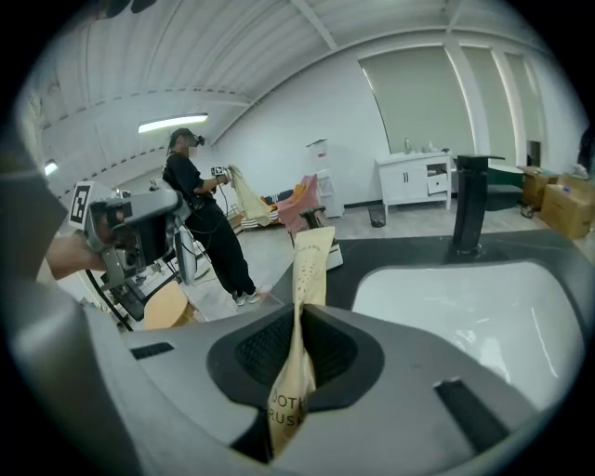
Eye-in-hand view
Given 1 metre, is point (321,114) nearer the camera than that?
No

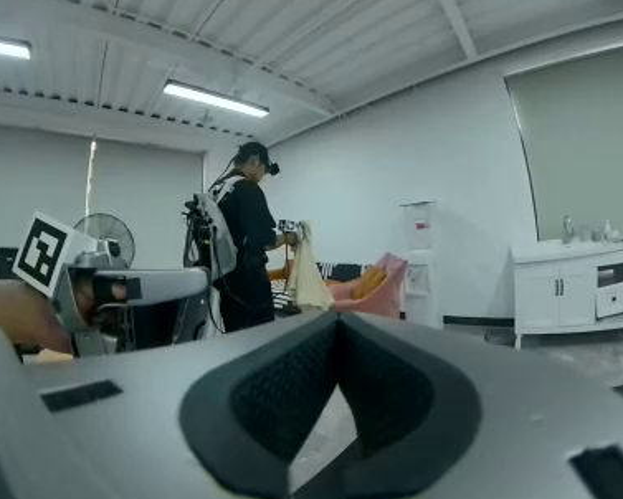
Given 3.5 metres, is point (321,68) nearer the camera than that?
Yes

